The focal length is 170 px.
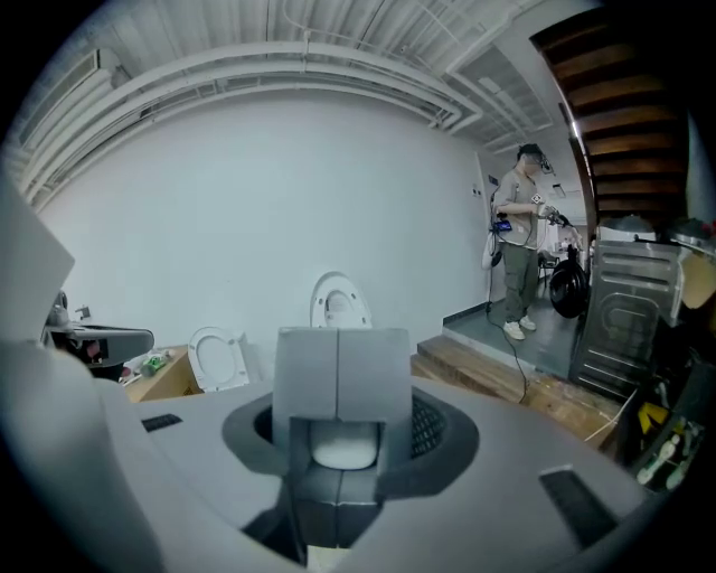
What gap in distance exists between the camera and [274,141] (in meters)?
0.958

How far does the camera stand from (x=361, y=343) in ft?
0.249

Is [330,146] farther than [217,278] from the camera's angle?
Yes

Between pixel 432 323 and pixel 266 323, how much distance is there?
5.003ft

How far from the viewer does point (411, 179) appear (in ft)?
4.504

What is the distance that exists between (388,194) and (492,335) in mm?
1616

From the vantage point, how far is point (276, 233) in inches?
42.16

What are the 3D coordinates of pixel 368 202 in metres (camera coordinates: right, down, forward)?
(0.115, -0.696, 1.261)

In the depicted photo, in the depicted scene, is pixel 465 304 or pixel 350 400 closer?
pixel 350 400

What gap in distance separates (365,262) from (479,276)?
5.214 feet

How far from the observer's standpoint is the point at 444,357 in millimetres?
1304

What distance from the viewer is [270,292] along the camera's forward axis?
3.613ft

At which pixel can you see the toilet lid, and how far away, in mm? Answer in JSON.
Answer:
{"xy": [339, 304], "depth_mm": 1177}

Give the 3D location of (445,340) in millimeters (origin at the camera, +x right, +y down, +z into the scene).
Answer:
(930, 525, 1561)

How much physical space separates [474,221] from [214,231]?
8.502 ft

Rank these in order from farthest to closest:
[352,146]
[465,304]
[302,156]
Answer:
[465,304] → [352,146] → [302,156]

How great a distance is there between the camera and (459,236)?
1.650 meters

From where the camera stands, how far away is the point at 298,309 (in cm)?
117.7
